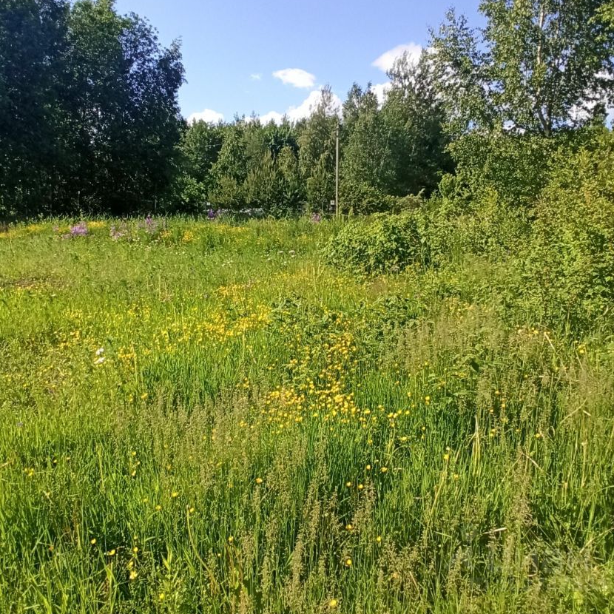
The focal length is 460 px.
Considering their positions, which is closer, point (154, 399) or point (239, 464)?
point (239, 464)

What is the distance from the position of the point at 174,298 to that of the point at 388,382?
151 inches

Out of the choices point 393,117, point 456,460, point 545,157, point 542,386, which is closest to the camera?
point 456,460

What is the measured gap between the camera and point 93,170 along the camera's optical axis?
2850 cm

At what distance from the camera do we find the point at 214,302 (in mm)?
5979

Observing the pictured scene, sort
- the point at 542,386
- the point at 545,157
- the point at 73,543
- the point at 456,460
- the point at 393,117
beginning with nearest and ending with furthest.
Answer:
the point at 73,543 → the point at 456,460 → the point at 542,386 → the point at 545,157 → the point at 393,117

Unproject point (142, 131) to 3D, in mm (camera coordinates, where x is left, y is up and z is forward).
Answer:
(10404, 11142, 29034)

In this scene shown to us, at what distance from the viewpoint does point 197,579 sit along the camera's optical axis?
69.7 inches

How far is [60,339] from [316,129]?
35.0 m

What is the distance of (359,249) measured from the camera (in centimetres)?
850

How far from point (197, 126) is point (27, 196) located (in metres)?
25.5

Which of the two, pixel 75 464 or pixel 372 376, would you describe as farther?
pixel 372 376

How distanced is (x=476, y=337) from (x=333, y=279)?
384 centimetres

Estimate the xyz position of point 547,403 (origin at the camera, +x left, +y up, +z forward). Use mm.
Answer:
(-1507, -602, 2837)

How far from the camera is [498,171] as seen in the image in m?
13.5

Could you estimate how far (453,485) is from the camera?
2.19 meters

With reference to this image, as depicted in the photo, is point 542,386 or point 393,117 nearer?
point 542,386

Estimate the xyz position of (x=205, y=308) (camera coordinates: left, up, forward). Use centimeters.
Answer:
(125, -2, 566)

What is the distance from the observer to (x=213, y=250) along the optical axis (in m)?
10.9

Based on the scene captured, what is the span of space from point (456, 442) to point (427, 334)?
4.08ft

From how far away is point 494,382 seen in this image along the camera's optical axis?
9.99ft

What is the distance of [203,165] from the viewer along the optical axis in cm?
4513

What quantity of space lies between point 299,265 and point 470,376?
595cm
